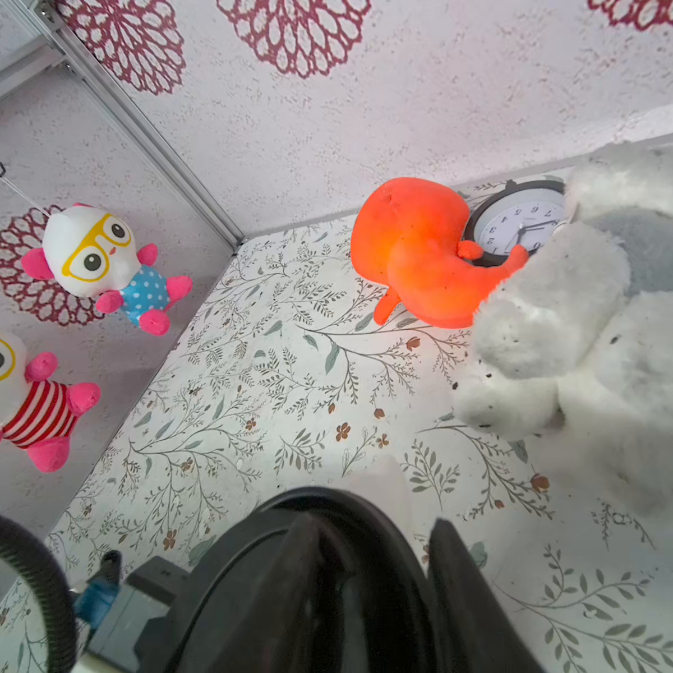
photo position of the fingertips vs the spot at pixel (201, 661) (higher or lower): higher
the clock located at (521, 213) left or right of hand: right
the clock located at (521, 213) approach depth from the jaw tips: 32 centimeters
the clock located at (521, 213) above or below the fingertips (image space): above
